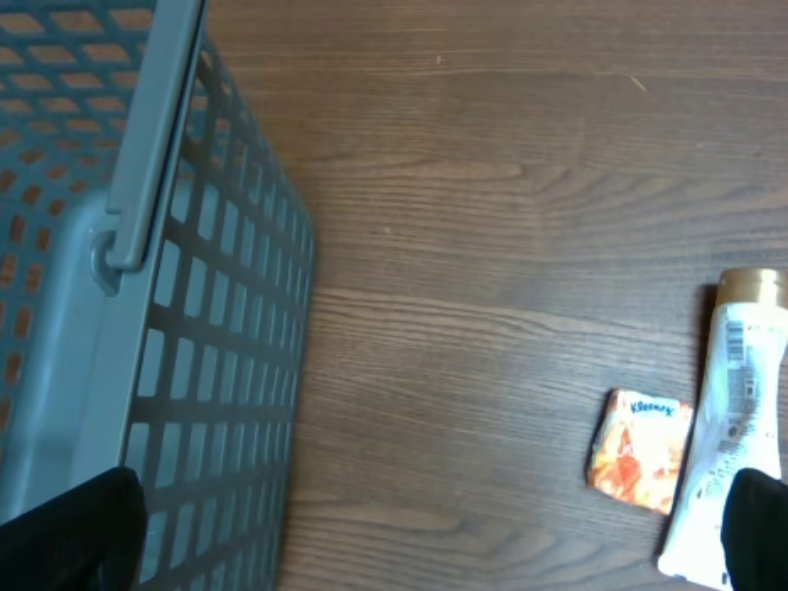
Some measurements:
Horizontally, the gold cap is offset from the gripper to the right.
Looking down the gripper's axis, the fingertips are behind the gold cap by 0.26 m.
